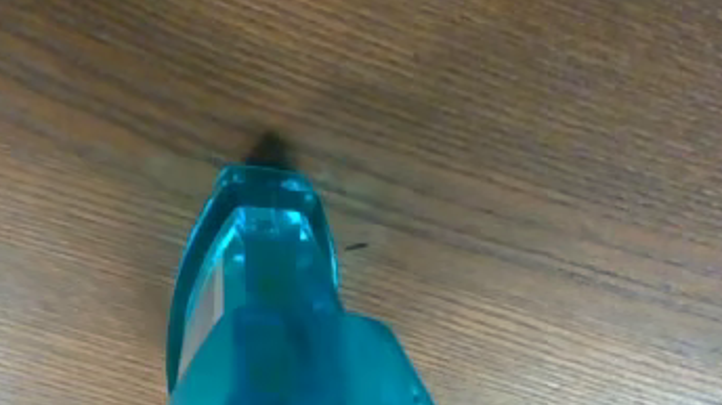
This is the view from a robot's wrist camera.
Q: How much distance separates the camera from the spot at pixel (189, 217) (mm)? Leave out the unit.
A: 183
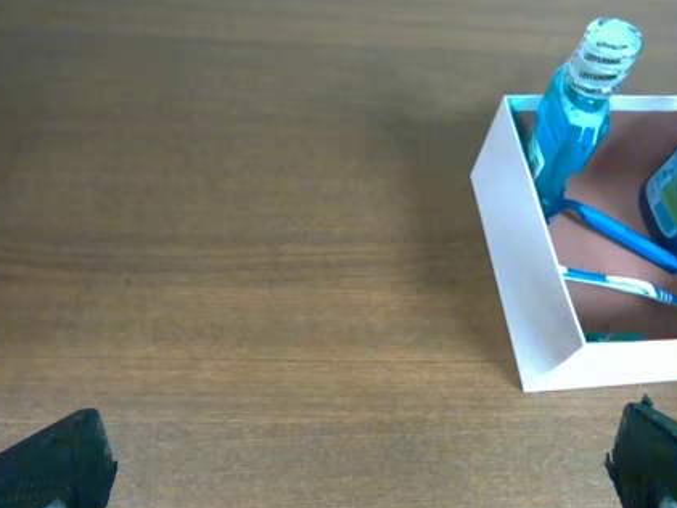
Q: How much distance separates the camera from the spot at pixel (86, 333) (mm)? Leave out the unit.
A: 364
